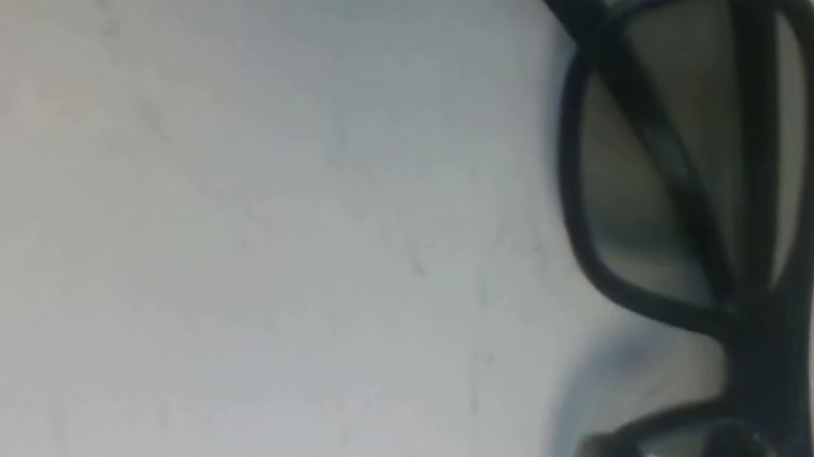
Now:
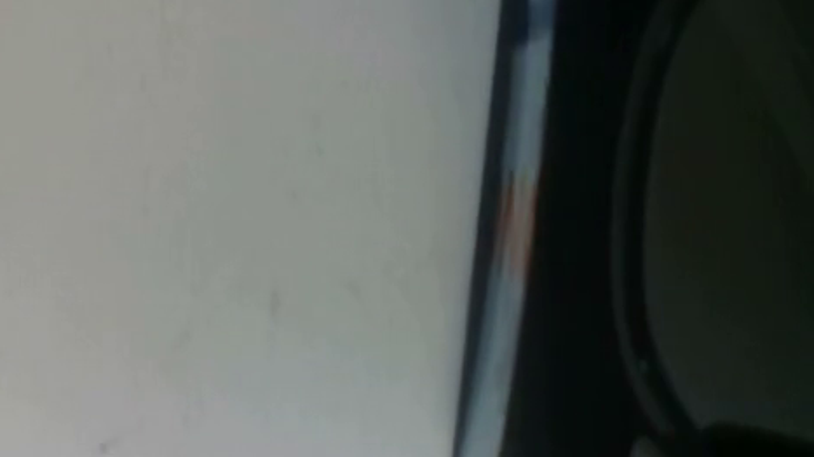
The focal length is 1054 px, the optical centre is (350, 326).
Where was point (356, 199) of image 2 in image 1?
out of view
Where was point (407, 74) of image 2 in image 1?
out of view
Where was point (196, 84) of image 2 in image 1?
out of view
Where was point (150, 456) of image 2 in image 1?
out of view
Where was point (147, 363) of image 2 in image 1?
out of view
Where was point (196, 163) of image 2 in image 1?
out of view
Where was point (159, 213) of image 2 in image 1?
out of view
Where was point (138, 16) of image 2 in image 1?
out of view
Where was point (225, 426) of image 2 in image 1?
out of view
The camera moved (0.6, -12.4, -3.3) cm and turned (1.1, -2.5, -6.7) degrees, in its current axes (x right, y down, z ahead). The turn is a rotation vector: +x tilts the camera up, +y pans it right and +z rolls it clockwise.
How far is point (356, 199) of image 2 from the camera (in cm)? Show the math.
Match in image 1: out of view, so can't triangulate
Depth by eye ≈ 21.7 cm
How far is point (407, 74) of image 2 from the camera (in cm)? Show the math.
Match in image 1: out of view, so can't triangulate
Depth by eye ≈ 21.4 cm
